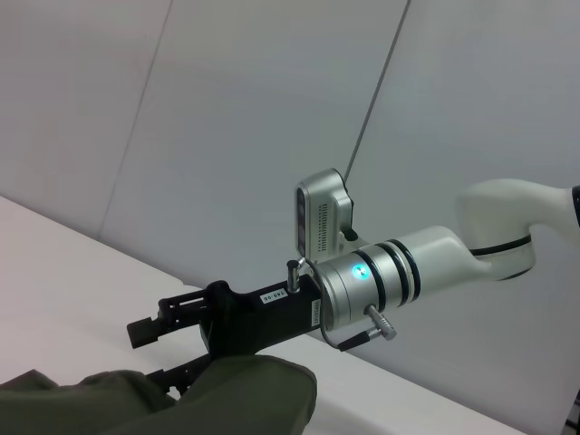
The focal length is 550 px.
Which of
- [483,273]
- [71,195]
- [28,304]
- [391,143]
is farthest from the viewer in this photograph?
[71,195]

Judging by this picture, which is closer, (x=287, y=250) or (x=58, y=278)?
(x=58, y=278)

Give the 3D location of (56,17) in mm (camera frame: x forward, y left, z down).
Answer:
(995, 405, -364)

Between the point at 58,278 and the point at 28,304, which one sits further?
the point at 58,278

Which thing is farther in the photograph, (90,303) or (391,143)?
(391,143)

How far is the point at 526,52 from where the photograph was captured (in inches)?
29.95

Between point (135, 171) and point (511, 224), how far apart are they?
0.65 meters

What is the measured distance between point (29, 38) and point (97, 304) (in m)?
0.60

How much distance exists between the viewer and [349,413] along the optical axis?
60.9cm

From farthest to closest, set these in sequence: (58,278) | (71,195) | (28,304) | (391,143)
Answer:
(71,195)
(391,143)
(58,278)
(28,304)

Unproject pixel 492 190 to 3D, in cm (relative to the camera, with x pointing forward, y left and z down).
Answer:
(50.9, -19.1, -2.8)

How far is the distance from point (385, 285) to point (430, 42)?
47.3cm

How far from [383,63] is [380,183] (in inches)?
6.98

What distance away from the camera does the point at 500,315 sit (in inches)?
30.49

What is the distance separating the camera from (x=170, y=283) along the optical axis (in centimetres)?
87.2

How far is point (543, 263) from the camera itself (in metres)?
0.76

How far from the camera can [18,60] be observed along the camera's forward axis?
102.0 cm

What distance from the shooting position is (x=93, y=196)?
0.98 meters

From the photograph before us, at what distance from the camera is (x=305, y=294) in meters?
0.47

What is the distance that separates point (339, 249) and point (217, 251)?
0.41 m

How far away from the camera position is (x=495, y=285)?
779mm

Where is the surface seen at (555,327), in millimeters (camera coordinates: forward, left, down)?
(753, -367, 144)

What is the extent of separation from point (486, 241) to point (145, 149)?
2.042 ft
